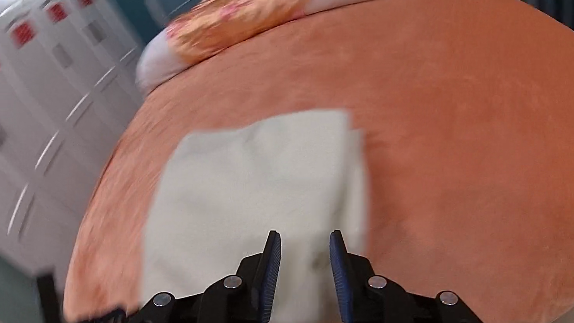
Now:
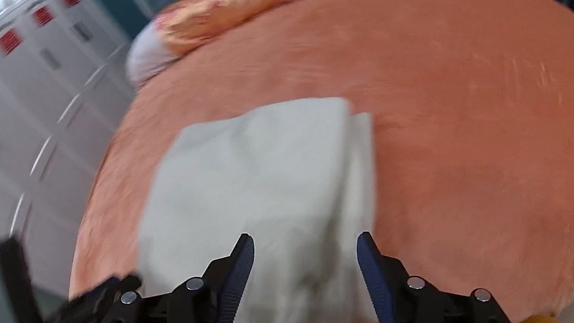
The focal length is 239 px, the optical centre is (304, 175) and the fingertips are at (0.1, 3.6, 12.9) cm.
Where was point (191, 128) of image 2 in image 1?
[197, 135]
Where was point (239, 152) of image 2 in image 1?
[239, 159]
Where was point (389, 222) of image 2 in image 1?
[381, 229]
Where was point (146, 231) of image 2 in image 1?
[149, 230]
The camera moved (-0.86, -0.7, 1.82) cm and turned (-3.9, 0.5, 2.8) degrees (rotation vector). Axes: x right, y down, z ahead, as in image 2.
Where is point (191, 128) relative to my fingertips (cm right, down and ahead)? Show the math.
In image 1: (197, 135)
Lens distortion: too large to triangulate
Depth by eye: about 31.2 cm
Right of the camera: about -16.3 cm
Down from the camera: about -6.8 cm
Offset = (right, down, depth) - fingertips = (-16.3, -6.8, 31.2) - (0.1, 3.6, 12.9) = (-16.4, -10.4, 18.3) cm
Between the fingers? no
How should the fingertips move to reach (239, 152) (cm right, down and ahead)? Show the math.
In image 1: (239, 159)
Lens distortion: small
Corrected for the turn = (239, 159) rotated by (3.9, -0.5, -2.8) degrees = (235, 146)
Disparity in y = 146 - 152 = -6 px, too small to triangulate
Depth by eye: about 22.2 cm
Right of the camera: about -6.2 cm
Down from the camera: about -2.2 cm
Offset = (right, down, depth) - fingertips = (-6.2, -2.2, 22.2) - (0.1, 3.6, 12.9) = (-6.3, -5.8, 9.3) cm
Between the fingers? no
